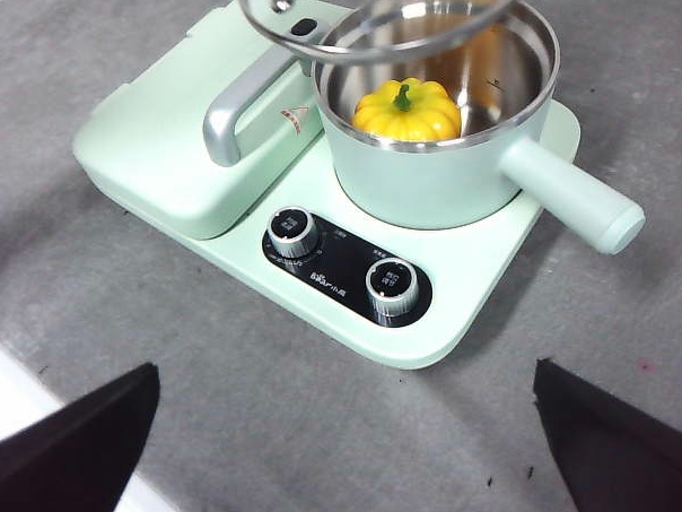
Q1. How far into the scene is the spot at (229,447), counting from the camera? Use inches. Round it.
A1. About 14 inches

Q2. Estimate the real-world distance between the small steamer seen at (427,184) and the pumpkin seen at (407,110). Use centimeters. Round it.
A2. About 7 centimeters

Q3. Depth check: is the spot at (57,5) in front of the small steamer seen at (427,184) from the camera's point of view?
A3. Nope

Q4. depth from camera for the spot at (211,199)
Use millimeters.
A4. About 365 millimeters

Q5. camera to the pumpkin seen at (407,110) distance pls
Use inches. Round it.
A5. About 14 inches

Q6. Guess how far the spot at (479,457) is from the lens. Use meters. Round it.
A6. About 0.33 meters

